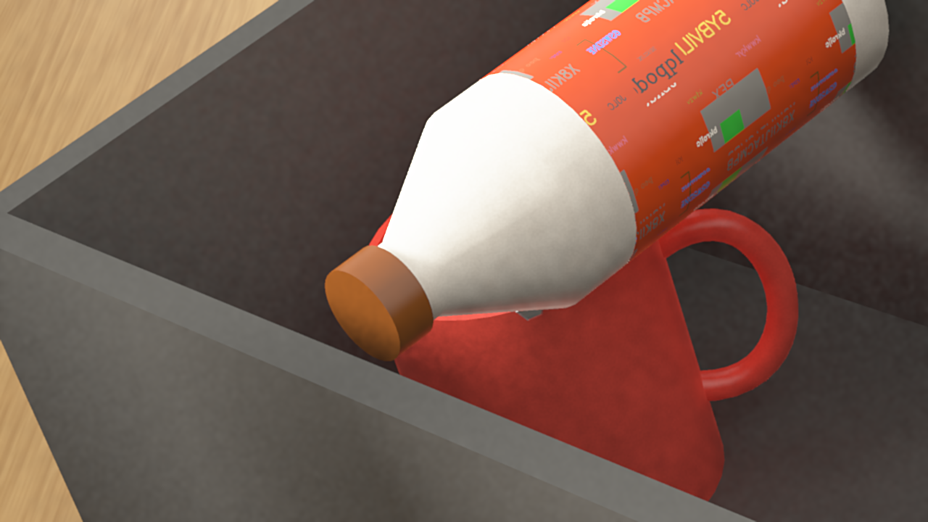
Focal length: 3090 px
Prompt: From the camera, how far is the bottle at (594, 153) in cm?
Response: 86.2

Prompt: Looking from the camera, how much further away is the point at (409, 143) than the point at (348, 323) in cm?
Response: 14.7

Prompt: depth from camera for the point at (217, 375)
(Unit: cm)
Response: 83.5

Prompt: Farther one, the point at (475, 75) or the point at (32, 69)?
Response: point at (32, 69)

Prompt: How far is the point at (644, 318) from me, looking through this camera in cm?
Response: 94.1

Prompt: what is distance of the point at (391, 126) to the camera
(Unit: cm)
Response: 100.7

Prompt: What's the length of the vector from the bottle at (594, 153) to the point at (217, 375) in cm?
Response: 12.2

